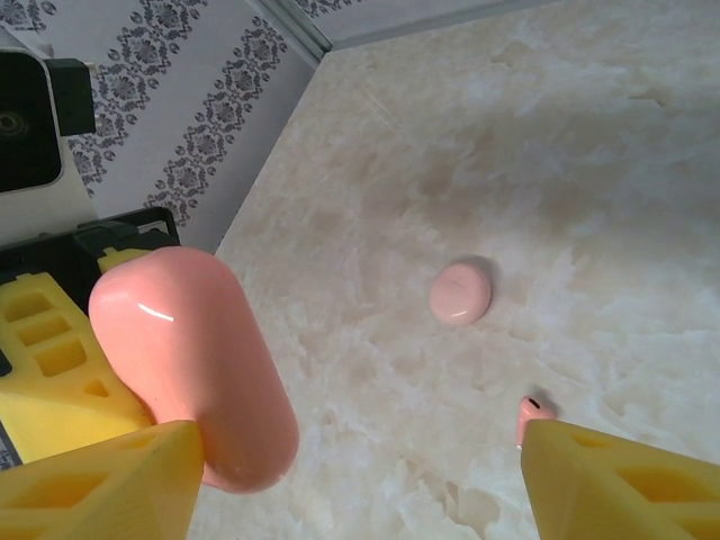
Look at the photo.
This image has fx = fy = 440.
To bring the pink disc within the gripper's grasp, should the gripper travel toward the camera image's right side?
Yes.
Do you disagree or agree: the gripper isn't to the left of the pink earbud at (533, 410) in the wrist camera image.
Disagree.
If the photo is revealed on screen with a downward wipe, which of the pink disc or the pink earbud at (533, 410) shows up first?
The pink disc.
